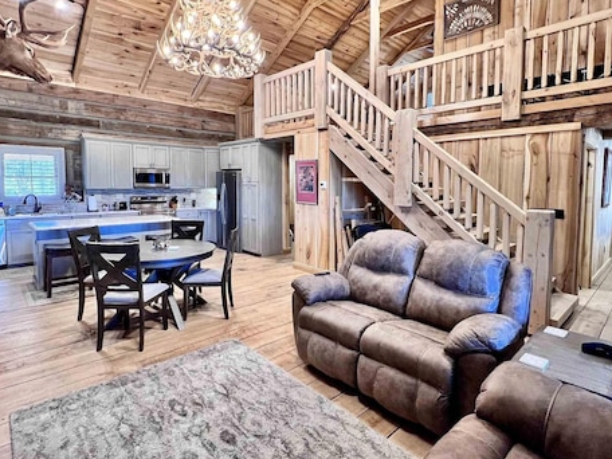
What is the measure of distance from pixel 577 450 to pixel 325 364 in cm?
169

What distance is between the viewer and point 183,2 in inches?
158

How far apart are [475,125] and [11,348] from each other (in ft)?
19.3

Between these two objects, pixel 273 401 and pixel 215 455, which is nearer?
pixel 215 455

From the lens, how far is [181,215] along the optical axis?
26.7 feet

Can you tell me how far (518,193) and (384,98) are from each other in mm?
2633

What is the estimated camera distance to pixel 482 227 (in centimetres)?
363

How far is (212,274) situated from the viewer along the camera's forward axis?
4.17 m

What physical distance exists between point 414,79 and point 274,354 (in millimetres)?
5012

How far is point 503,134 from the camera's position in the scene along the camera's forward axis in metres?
4.63

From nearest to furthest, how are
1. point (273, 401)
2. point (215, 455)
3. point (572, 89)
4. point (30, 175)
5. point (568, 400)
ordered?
point (568, 400), point (215, 455), point (273, 401), point (572, 89), point (30, 175)

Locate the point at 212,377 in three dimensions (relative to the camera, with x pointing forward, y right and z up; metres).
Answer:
(2.86, -0.69, -1.11)

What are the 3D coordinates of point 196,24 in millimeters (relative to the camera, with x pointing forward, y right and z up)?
(3752, -1153, 2192)

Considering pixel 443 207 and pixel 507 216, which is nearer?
pixel 507 216

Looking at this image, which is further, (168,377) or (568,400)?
(168,377)

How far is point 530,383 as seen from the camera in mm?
1446

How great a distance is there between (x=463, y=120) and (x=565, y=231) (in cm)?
198

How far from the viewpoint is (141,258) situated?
3607 millimetres

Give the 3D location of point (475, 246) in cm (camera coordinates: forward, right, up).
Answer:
(261, 127, -12)

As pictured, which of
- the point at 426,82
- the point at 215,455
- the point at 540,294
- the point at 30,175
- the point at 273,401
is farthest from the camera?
the point at 30,175

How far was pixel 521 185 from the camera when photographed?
4575mm

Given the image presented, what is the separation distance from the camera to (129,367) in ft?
10.1

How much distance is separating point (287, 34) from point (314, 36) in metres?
0.73
